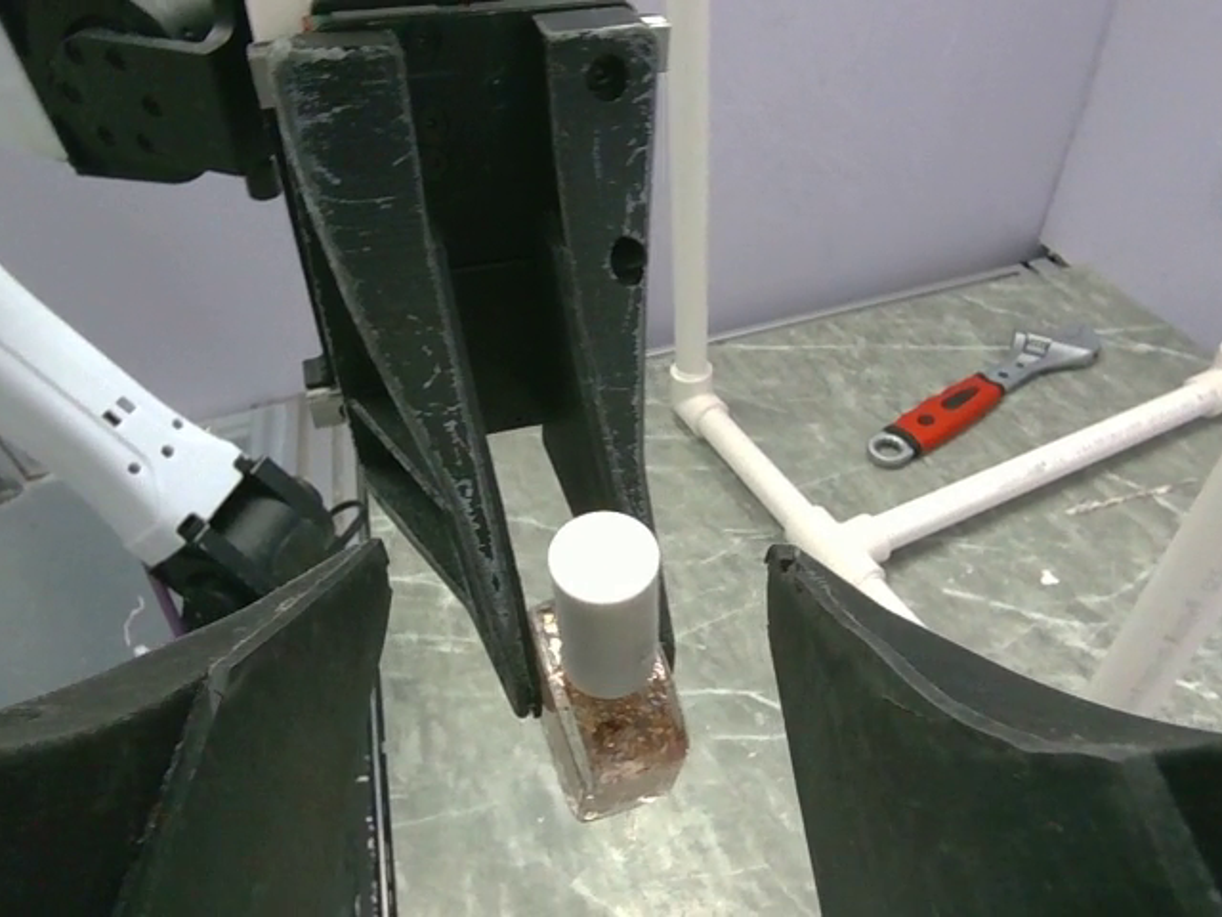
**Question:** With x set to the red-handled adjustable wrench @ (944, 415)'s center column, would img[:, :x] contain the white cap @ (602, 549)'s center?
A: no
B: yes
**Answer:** B

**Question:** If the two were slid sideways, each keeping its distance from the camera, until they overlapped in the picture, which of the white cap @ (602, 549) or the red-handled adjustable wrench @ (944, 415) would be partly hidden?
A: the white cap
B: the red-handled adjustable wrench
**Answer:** B

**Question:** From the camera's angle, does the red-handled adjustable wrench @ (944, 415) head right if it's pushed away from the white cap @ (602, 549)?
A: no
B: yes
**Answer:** B

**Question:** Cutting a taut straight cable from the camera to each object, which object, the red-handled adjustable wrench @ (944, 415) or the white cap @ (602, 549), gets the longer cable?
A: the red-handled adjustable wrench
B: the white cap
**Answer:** A

